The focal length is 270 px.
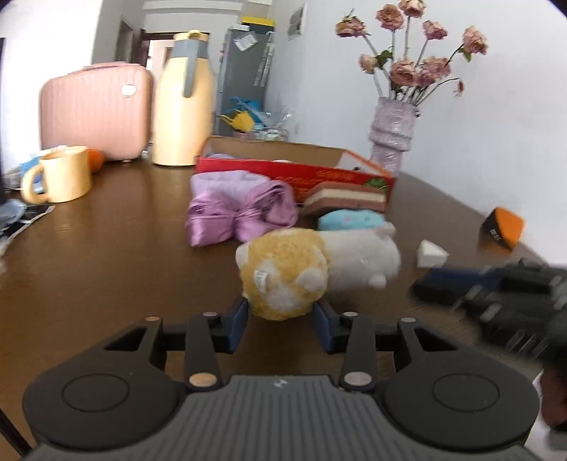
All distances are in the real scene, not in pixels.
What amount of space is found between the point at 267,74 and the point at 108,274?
3.177m

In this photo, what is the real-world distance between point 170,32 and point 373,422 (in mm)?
5113

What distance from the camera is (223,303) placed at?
0.212m

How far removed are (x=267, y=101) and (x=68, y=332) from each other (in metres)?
3.076

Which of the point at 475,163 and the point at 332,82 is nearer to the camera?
the point at 475,163

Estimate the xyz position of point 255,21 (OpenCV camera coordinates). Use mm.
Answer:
(-325, -2627, 2413)

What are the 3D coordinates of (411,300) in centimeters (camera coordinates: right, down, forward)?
(13.4, 6.5, 24.5)

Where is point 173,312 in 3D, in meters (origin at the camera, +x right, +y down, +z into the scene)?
(-0.085, 0.059, 0.191)

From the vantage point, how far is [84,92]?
1.312 feet

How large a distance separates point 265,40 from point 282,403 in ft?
11.059

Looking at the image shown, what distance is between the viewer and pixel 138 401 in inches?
1.81

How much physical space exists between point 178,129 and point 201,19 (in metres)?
4.562

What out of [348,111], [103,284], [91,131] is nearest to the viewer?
[103,284]

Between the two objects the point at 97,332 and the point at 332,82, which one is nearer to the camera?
the point at 97,332

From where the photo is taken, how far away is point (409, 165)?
2.989 feet

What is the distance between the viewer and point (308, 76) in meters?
1.745

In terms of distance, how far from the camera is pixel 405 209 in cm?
50.7

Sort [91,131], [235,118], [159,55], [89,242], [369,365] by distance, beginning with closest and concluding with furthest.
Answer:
1. [369,365]
2. [89,242]
3. [91,131]
4. [235,118]
5. [159,55]

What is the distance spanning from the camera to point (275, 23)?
241.7 centimetres

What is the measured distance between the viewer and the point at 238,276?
0.246 meters

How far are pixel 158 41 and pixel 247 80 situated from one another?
100.48 inches

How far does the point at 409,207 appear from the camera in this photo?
517mm

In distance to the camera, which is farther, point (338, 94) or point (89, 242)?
point (338, 94)
